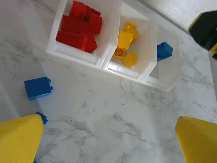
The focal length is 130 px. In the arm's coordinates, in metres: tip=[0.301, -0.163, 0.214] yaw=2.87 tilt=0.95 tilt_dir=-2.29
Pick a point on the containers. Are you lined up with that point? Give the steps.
Containers: pixel (73, 57)
Spot straight below the gripper: (56, 121)
Offset right in the picture ≈ 0.011 m
Offset up in the picture ≈ 0.131 m
Picture right, in the arm's axes = (cos(yaw), sin(yaw)) = (cos(2.87), sin(2.87)) = (-0.963, 0.268)
Picture up, in the arm's axes = (-sin(yaw), cos(yaw)) = (-0.268, -0.963)
Move = offset right × picture right + offset up × picture up = 0.011 × (-0.963, 0.268) + 0.131 × (-0.268, -0.963) = (-0.046, -0.123) m
New position = tip + move = (0.301, -0.163) + (-0.046, -0.123) = (0.255, -0.286) m
Length of the move = √((-0.046)² + (-0.123)²) = 0.131 m
Lined up (within 0.02 m)? 0.131 ≥ 0.02, so no
